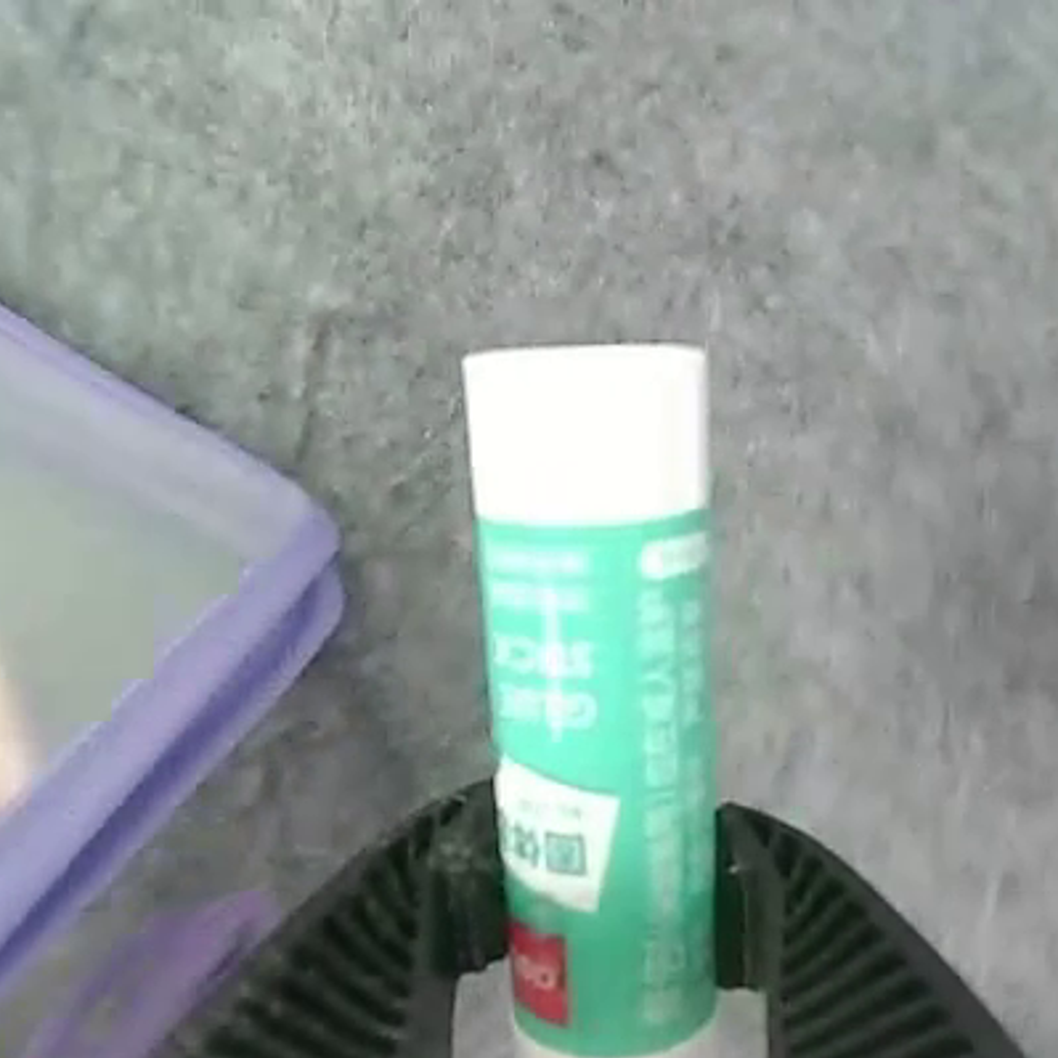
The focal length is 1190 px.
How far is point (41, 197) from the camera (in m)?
0.252
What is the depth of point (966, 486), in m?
0.263
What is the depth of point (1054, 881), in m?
0.266
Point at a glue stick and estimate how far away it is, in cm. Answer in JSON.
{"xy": [589, 449], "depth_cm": 10.5}
